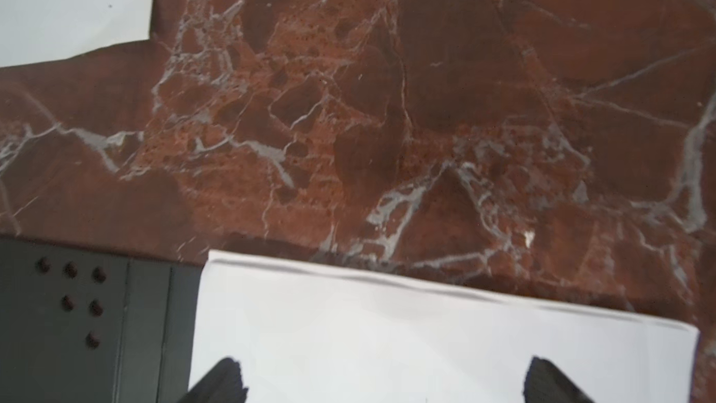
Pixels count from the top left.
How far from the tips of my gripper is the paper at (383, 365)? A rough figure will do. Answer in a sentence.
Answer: Right now, the paper at (383, 365) is 7 centimeters from the gripper tips.
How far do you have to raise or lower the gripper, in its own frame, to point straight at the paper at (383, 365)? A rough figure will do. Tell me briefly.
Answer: It's 5 centimeters down.
